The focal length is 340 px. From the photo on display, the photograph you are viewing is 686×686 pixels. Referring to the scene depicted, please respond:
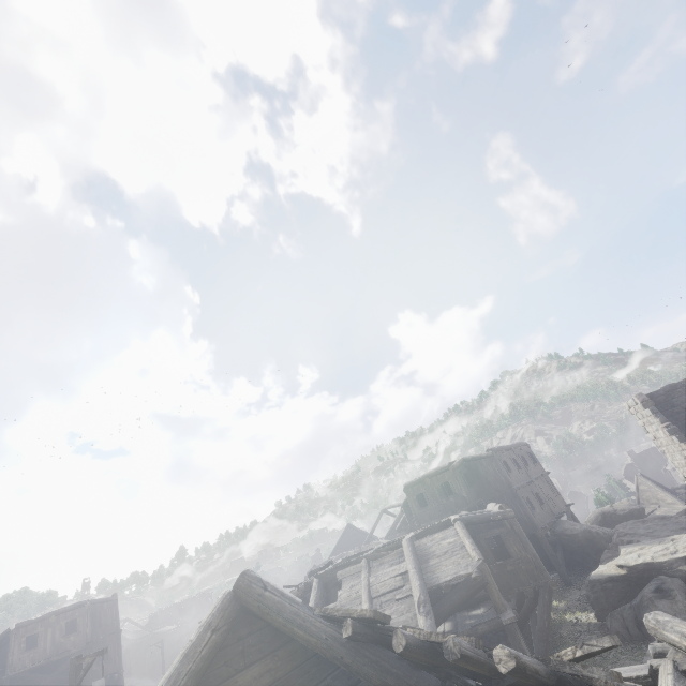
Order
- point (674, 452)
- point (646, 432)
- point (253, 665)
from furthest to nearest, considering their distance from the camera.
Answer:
point (646, 432), point (674, 452), point (253, 665)

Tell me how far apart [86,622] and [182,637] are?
162 ft

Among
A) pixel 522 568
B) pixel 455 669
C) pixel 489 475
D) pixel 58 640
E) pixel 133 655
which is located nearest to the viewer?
pixel 455 669

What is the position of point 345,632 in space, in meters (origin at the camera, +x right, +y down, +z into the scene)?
(0.04, 4.10, 4.85)

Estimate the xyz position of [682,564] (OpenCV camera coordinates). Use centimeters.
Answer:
(1351, 881, 1366)

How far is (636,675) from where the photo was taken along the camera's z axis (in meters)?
5.21

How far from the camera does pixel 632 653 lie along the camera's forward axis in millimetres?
12344

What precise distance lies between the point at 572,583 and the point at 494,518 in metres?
12.1

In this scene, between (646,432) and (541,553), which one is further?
(541,553)

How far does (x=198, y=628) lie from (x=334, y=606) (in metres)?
11.1

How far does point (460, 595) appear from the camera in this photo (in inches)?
492

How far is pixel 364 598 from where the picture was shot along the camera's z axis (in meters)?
13.4

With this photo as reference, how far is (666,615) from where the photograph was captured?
5684 millimetres

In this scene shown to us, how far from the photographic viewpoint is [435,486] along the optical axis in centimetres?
2533

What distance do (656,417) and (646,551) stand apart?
7.74 m

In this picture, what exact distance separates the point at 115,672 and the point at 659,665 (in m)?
41.0

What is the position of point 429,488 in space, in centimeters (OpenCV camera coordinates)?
(645, 1086, 2564)

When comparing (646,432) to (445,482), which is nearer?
(646,432)

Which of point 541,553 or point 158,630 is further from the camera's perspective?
point 158,630

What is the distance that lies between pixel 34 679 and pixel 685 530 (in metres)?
44.2

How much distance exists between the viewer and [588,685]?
4.45 m

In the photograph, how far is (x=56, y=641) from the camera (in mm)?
26656

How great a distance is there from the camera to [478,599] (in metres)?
14.1
